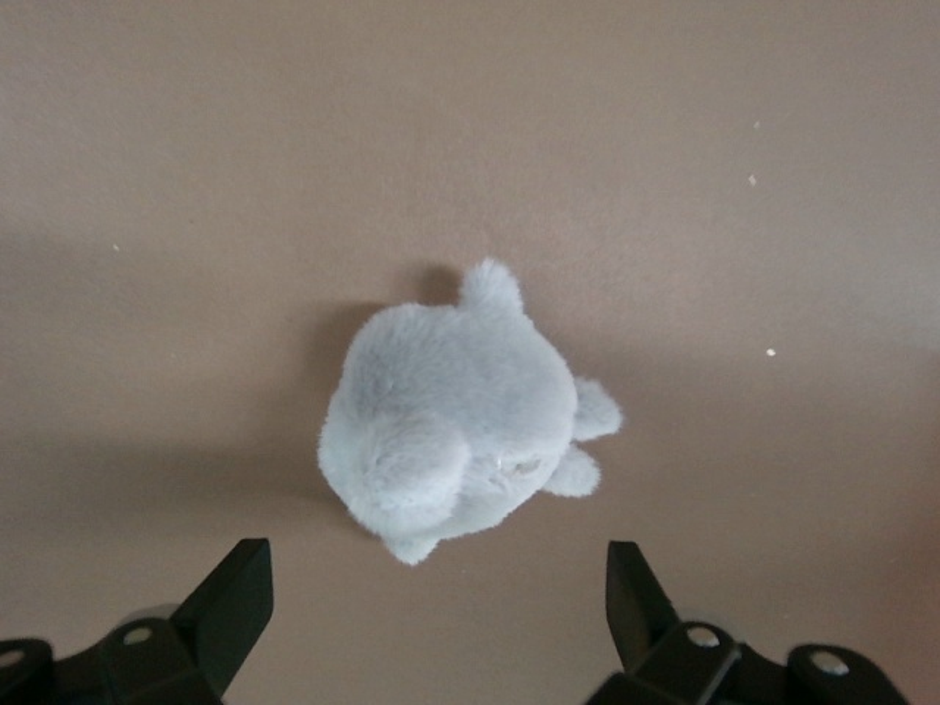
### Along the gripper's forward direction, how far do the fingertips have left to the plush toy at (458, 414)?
1.2 cm

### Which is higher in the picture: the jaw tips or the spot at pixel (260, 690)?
the jaw tips

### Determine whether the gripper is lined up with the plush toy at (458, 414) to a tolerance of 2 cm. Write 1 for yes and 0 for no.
0

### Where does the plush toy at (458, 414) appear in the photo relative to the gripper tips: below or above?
above

